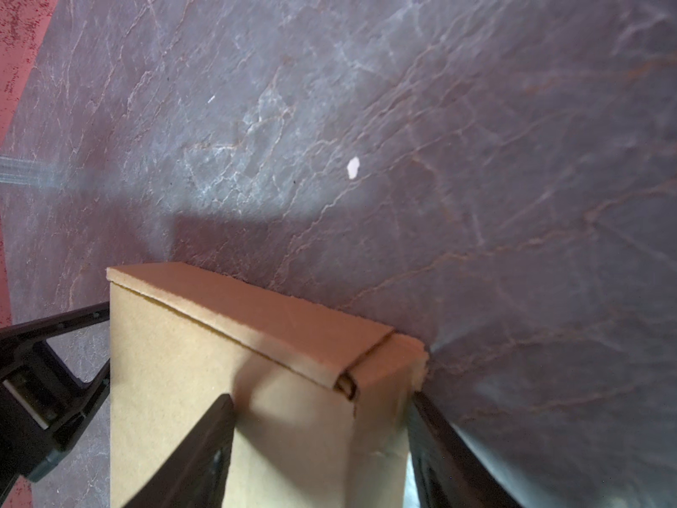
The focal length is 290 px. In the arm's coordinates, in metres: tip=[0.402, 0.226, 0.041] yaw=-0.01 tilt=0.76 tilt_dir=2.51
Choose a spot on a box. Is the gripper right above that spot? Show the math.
Box: pixel (321, 374)
Where the gripper would land: (314, 409)
Error right in the picture ≈ 0.015 m
Error up in the picture ≈ 0.021 m
Picture right, in the arm's axes = (cos(yaw), sin(yaw)) = (cos(-0.01), sin(-0.01)) = (1.000, -0.010)
Picture up, in the arm's axes = (-sin(yaw), cos(yaw)) = (0.010, 1.000)
Move = error right × picture right + error up × picture up = 0.015 × (1.000, -0.010) + 0.021 × (0.010, 1.000) = (0.015, 0.021) m
Goal = tip + move = (0.402, 0.226) + (0.015, 0.021) = (0.417, 0.247) m
Distance to move = √(0.015² + 0.021²) = 0.026 m
Lined up (within 0.02 m)? 0.026 ≥ 0.02, so no
